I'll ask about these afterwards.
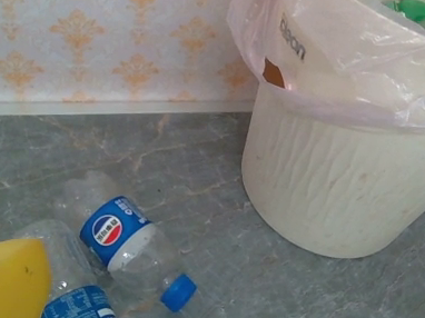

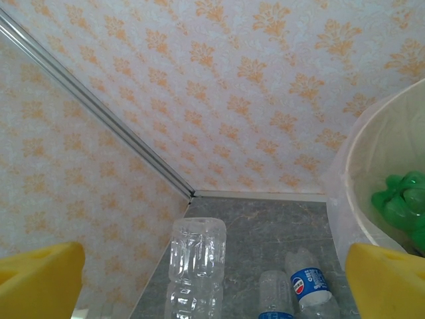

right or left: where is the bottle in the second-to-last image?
left

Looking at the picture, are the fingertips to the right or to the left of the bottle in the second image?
left

